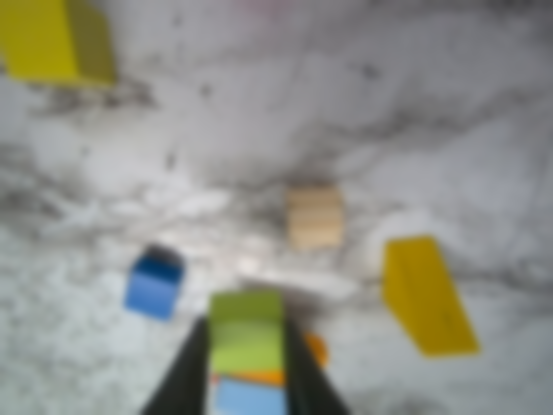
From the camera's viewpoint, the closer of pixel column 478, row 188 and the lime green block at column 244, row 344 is the lime green block at column 244, row 344.
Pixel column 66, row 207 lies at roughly thirteen centimetres from the camera.
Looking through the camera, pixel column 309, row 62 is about twelve centimetres away.
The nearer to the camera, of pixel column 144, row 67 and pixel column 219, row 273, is pixel column 144, row 67.
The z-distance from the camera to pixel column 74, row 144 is twelve centimetres.
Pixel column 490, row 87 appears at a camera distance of thirteen centimetres.
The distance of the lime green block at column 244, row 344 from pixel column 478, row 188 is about fifteen centimetres.
